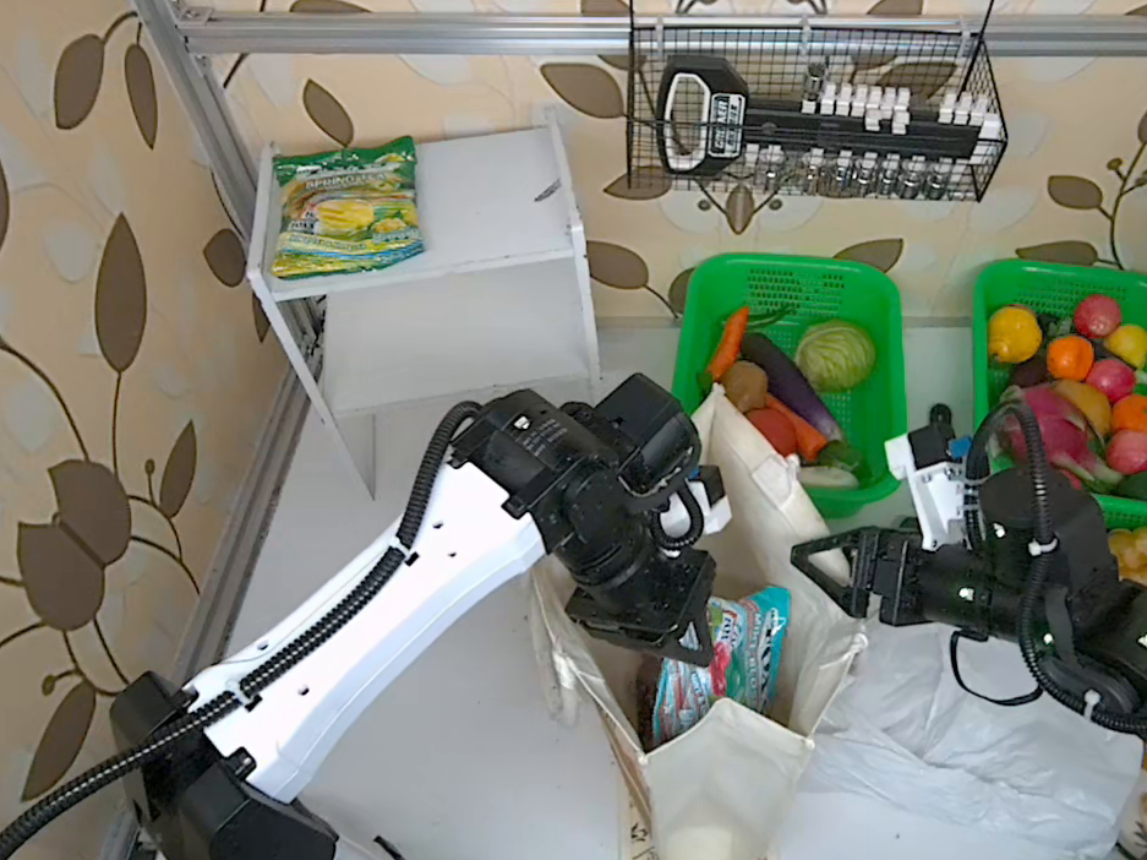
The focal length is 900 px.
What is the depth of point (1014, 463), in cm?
109.0
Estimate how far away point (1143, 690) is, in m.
0.517
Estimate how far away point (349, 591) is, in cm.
45.0
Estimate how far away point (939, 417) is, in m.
1.110
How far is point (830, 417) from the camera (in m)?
1.088
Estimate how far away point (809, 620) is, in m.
0.765
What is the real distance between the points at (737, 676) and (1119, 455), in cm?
57.6
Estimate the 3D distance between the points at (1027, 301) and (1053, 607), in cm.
73.0
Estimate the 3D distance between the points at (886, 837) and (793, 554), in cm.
31.4
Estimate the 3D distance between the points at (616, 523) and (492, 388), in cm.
41.6
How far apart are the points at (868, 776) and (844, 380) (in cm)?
46.7
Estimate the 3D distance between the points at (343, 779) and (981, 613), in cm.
108.6
